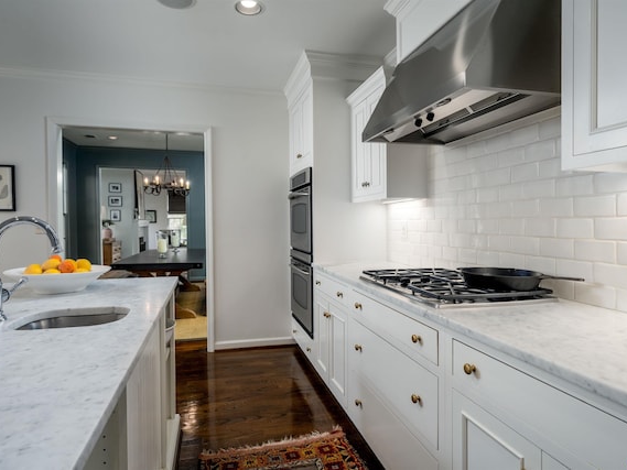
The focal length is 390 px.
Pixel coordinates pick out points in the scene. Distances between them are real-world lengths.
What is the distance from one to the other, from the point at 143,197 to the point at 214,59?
739 cm

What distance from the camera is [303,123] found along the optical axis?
10.9 feet

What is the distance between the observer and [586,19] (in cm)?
115

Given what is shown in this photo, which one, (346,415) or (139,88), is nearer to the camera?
(346,415)

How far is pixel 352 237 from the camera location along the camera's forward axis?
3143mm

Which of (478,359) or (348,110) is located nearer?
(478,359)

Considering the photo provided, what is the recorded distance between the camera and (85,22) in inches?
99.1

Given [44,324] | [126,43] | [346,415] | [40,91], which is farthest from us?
[40,91]

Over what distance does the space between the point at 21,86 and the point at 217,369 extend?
9.58ft

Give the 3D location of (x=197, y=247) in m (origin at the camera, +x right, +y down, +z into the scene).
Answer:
(-2.19, 0.23, 7.34)

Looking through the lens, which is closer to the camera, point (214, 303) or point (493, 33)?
point (493, 33)

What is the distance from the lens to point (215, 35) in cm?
272

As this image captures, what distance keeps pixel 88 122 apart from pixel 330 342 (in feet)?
9.18

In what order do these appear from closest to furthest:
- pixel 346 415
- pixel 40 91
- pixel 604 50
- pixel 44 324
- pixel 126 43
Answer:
pixel 604 50
pixel 44 324
pixel 346 415
pixel 126 43
pixel 40 91

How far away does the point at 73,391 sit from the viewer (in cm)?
69

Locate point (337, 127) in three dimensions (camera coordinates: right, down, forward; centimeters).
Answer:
(19, -86, 312)

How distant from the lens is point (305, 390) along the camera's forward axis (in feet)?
9.07

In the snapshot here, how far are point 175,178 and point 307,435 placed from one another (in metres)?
5.87

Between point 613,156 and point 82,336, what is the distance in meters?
1.51

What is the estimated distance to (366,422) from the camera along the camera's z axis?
1961mm

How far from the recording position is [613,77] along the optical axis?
3.53 ft

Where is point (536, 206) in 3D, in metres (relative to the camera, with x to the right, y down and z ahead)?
(0.96, -0.12, 1.72)

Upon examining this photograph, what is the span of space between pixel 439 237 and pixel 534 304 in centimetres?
102
